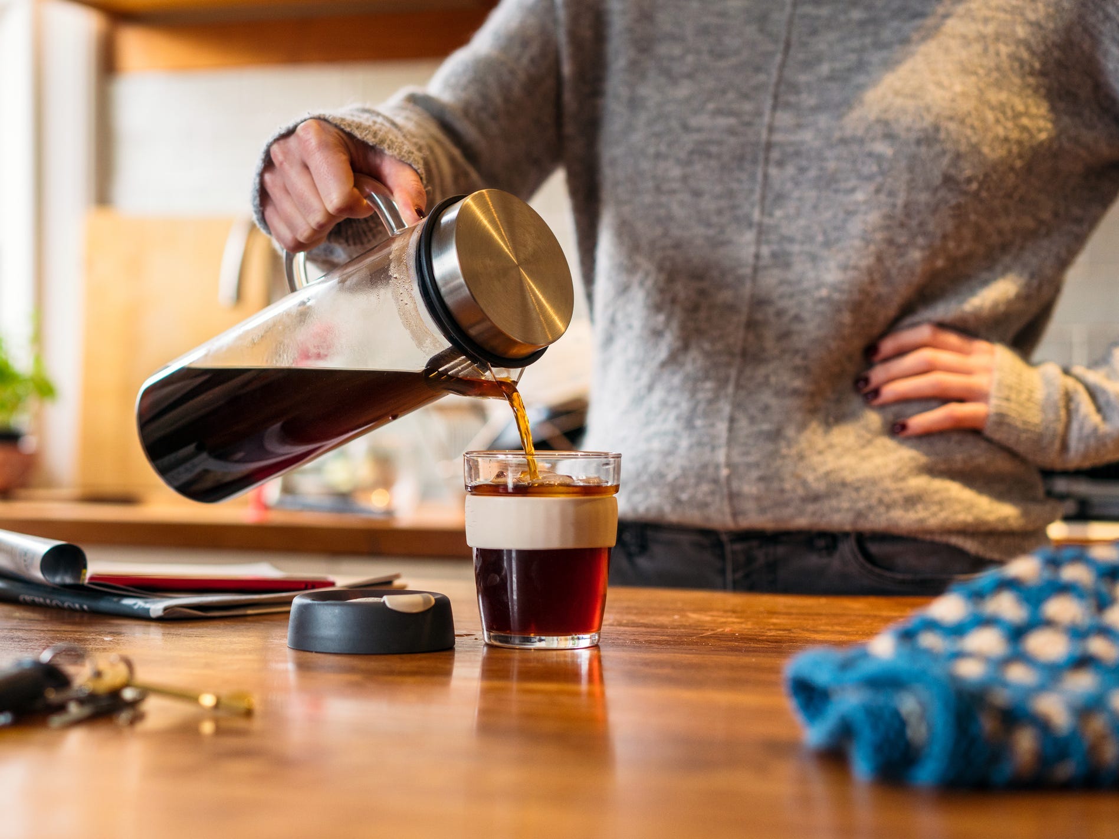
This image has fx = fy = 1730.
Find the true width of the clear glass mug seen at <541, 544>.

8.2 cm

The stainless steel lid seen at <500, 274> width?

9.4 cm

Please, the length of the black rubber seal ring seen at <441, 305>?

8.4 cm

